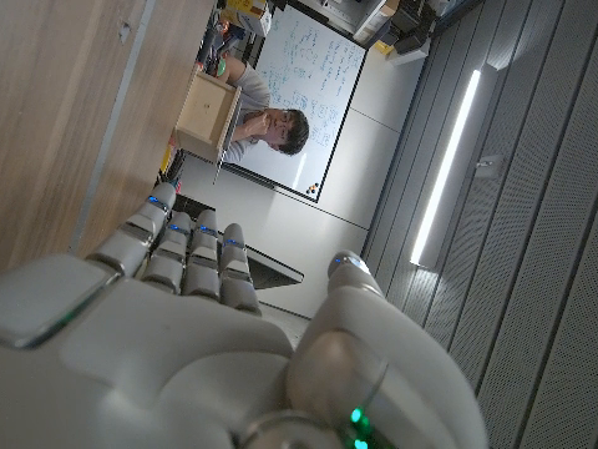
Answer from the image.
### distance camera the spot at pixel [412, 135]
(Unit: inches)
I'd say 100.5 in.

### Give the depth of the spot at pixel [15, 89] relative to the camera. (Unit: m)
It's 0.127 m away.

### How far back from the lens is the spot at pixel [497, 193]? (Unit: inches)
Somewhere near 67.6 in.

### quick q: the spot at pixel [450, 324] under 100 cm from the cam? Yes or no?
no

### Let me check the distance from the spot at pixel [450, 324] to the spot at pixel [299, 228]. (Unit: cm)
About 123.5 cm apart.

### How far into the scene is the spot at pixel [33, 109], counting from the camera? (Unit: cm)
About 14.3 cm from the camera.

